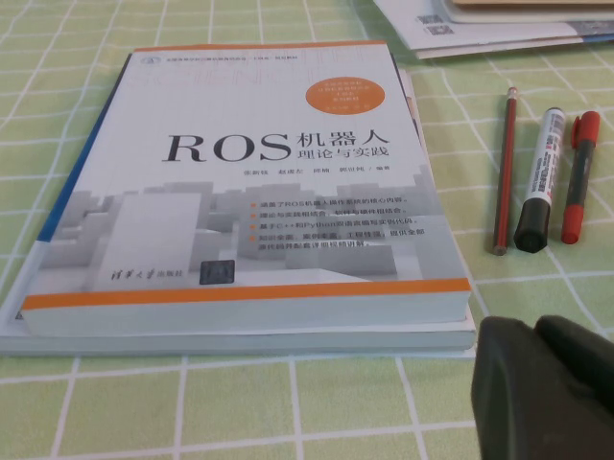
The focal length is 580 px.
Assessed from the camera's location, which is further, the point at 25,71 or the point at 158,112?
the point at 25,71

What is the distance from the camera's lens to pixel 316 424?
24.0cm

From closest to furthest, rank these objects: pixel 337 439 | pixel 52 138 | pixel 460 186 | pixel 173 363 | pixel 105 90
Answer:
pixel 337 439, pixel 173 363, pixel 460 186, pixel 52 138, pixel 105 90

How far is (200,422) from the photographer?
24.1 cm

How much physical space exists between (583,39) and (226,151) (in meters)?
0.345

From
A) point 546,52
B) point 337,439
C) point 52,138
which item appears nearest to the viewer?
point 337,439

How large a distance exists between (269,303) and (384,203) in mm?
84

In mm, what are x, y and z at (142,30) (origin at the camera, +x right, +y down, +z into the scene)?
(-151, -197, 554)

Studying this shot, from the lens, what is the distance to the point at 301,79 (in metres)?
0.397

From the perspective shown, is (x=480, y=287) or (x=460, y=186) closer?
(x=480, y=287)

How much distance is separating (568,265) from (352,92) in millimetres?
170

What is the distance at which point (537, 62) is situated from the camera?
1.618 feet

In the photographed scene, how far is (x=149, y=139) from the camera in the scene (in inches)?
13.45

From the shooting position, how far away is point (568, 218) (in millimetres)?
325

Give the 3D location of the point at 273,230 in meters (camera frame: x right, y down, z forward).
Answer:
(-0.013, -0.004, 0.278)

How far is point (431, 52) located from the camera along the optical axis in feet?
1.563

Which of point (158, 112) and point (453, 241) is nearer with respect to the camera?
point (453, 241)

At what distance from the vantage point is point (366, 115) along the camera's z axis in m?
0.358

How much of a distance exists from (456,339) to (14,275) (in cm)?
22.5

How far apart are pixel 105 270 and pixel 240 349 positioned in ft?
0.229

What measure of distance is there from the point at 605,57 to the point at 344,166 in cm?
32.1

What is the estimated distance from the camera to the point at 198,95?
38.2 centimetres

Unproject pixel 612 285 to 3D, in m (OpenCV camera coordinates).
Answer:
(0.157, 0.024, 0.296)
